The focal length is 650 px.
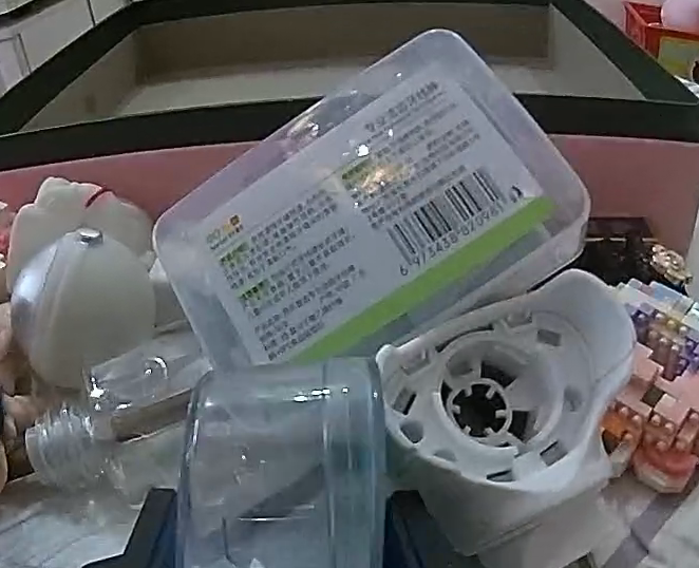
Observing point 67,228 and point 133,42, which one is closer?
point 67,228

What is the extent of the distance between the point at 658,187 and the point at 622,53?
0.298 feet

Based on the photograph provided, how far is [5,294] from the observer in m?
0.195

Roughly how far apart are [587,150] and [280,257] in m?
0.120

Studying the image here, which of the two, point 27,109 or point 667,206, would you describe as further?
point 27,109

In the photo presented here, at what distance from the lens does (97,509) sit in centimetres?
14.6

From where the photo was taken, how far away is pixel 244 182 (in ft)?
0.484

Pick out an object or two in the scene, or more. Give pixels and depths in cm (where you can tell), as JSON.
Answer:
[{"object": "clear blue-tinted round tub", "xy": [271, 470]}, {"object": "clear bottle", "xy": [124, 406]}, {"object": "pink block model", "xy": [683, 385], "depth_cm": 14.5}, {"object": "clear labelled case", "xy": [377, 216]}]

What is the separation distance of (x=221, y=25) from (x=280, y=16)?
4.0 centimetres

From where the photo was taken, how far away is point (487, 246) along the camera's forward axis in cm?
12.9

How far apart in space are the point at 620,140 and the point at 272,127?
11.5cm

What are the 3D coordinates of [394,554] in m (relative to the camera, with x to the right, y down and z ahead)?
(0.008, 0.041, 0.094)

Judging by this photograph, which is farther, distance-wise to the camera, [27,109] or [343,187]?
[27,109]

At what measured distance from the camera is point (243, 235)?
0.475 ft

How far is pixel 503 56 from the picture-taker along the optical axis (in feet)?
1.320

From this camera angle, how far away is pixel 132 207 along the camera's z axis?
20.5 centimetres

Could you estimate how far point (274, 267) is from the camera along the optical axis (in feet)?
0.463

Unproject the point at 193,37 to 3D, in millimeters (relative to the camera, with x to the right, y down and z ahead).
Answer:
(-100, -167, 408)
